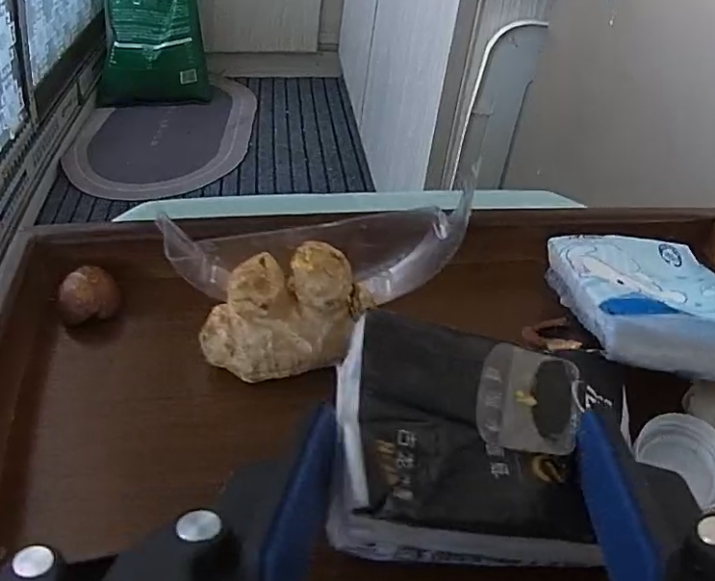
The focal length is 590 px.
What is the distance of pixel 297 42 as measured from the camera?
1.343 metres

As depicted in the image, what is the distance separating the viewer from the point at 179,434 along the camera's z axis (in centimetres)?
14.4

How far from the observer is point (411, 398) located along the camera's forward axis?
119 millimetres

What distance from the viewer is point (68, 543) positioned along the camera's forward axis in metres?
0.116

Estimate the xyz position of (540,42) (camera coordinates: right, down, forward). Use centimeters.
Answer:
(16.5, -23.1, 49.7)

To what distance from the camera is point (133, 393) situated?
0.494 feet

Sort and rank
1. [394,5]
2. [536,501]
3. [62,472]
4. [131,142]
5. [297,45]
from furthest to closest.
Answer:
[297,45] > [131,142] > [394,5] > [62,472] > [536,501]

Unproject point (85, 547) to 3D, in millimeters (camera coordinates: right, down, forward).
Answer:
(-64, 58, 116)

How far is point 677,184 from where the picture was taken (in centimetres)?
31.8

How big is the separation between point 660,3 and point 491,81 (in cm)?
23.1

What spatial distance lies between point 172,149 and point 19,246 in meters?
0.994

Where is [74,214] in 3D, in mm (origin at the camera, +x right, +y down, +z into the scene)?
(-486, -120, 920)

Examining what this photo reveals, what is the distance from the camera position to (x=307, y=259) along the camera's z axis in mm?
151

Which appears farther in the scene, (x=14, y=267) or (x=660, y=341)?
(x=14, y=267)

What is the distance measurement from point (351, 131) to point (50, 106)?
24.54 inches

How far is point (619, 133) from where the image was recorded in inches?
14.91

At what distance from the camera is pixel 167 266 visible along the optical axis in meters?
0.183

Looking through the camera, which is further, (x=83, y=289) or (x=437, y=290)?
(x=437, y=290)

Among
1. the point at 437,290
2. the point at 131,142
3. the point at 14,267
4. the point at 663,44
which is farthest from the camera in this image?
the point at 131,142

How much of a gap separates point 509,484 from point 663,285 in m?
0.087

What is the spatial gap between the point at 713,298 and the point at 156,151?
109.6cm

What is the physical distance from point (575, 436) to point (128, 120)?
1249 millimetres

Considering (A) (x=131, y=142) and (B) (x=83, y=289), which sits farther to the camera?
(A) (x=131, y=142)
